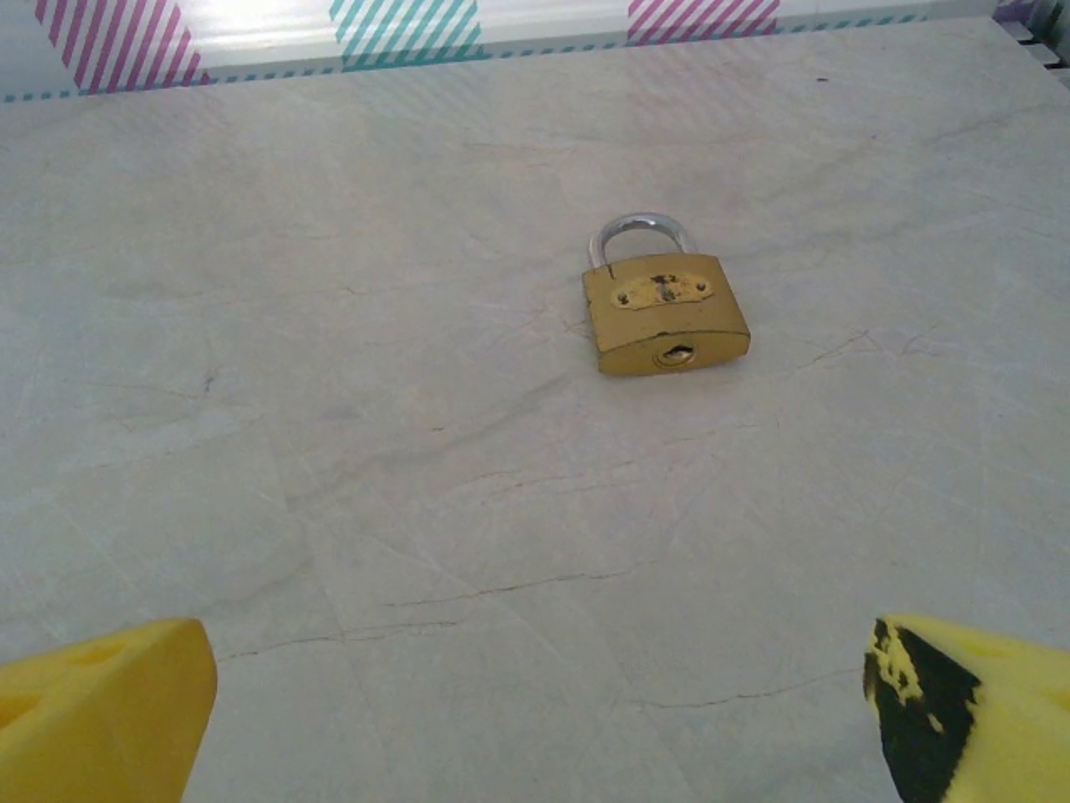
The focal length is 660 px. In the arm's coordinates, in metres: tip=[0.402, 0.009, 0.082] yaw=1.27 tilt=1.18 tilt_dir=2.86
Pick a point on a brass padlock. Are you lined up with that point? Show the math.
Brass padlock: at (666, 313)
Going straight down, the gripper lands at: (558, 767)
Error right in the image: about 0.040 m
Error up in the image: about 0.125 m
Image right, in the arm's axes = (cos(yaw), sin(yaw)) = (cos(1.27), sin(1.27)) = (0.296, 0.955)
Image up, in the arm's axes = (-sin(yaw), cos(yaw)) = (-0.955, 0.296)
Move = error right * image right + error up * image up = 0.040 * (0.296, 0.955) + 0.125 * (-0.955, 0.296) = (-0.108, 0.075) m
New position = tip + move = (0.402, 0.009) + (-0.108, 0.075) = (0.294, 0.084) m
Distance to move = sqrt((-0.108)^2 + 0.075^2) = 0.131 m
Lined up (within 0.02 m)? 0.131 >= 0.02, so no
